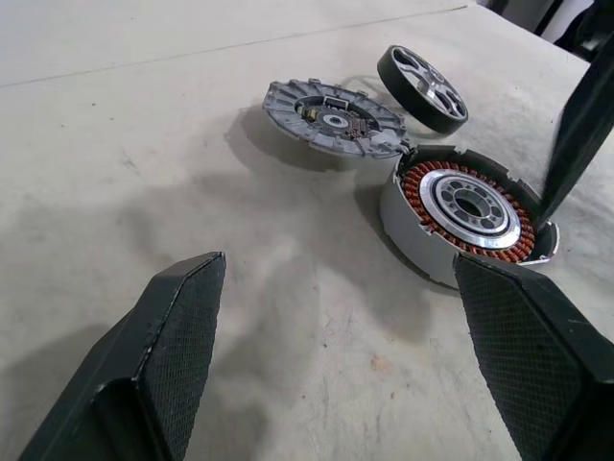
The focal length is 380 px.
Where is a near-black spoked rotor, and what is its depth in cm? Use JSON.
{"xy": [421, 87], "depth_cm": 22.0}
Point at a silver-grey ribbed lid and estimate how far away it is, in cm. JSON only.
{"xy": [331, 115], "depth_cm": 18.8}
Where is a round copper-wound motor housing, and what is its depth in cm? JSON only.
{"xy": [467, 212], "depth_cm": 16.0}
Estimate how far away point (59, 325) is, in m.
0.10
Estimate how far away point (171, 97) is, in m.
0.19
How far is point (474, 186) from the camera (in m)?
0.17
